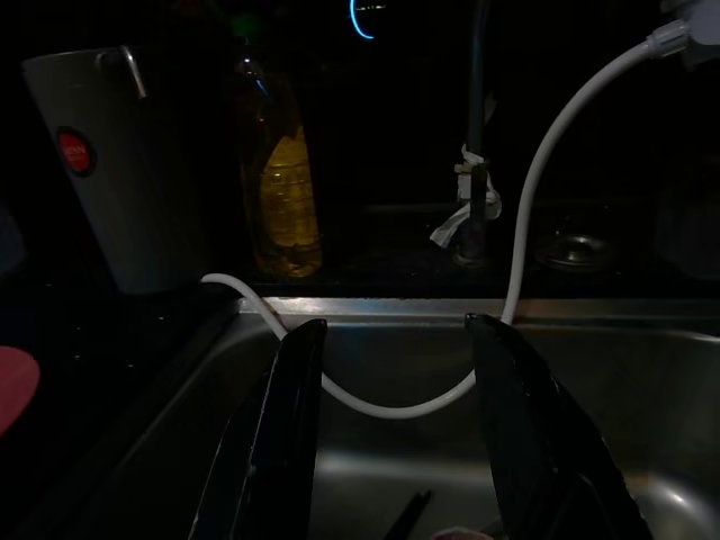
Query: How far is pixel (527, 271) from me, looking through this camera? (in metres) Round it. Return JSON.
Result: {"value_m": 0.45}
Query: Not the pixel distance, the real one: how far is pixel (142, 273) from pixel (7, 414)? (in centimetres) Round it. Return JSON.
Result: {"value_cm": 19}
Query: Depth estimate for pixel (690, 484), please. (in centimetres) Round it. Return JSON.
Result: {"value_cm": 41}
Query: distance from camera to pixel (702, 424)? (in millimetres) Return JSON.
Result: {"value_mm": 394}
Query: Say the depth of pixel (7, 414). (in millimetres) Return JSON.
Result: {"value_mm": 289}
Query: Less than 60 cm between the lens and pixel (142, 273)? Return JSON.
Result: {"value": true}
